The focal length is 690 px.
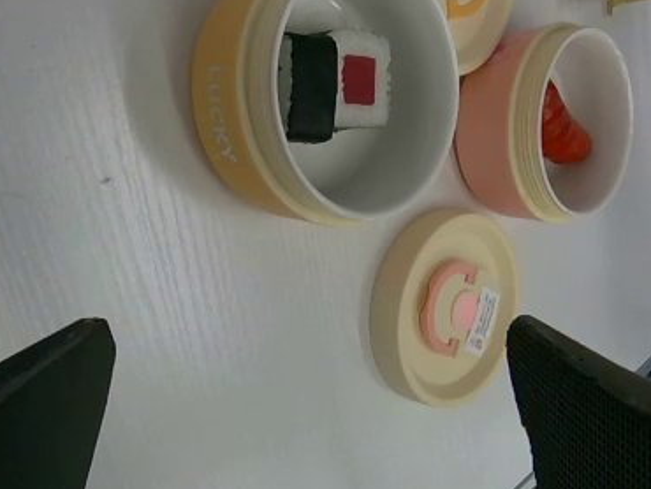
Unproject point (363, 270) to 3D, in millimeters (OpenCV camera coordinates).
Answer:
(20, 14, 366)

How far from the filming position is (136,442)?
28.5 cm

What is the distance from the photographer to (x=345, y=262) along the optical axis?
35.7 cm

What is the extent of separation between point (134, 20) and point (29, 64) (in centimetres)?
4.6

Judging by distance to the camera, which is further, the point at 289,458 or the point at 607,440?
the point at 289,458

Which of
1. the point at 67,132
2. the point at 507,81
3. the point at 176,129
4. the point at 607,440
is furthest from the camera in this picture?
the point at 507,81

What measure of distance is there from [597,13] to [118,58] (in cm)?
37.7

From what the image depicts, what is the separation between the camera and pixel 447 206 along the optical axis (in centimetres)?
40.8

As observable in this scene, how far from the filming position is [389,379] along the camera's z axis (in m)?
0.384

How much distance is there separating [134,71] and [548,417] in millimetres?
206

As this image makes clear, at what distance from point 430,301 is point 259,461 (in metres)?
0.126

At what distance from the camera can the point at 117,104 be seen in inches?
10.33

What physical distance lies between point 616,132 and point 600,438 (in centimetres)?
37.4

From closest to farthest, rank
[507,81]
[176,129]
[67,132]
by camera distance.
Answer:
[67,132] → [176,129] → [507,81]

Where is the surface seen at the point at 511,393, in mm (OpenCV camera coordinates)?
(128, 103, 480)

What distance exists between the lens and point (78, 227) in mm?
258

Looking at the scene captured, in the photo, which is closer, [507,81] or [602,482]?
[602,482]

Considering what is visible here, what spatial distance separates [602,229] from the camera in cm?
54.3

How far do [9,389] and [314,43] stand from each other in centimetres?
19.5

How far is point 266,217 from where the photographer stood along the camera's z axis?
31.9 cm

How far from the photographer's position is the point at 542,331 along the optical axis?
135 mm

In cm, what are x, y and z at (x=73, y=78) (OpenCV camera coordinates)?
(-9.3, -6.1, 25.0)

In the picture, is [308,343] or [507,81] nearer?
[308,343]
